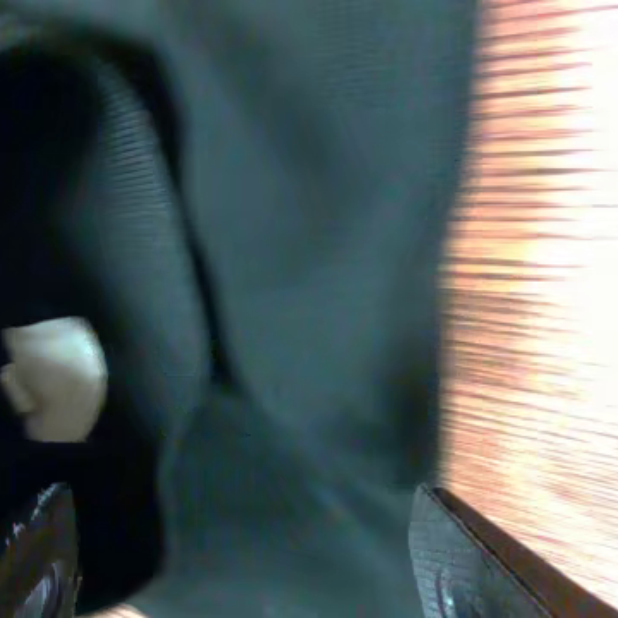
How much should the hand move in the plane normal to the approach direction to point right at the dark fabric at (177,174)?
1.7 centimeters to the left, 4.7 centimeters up.

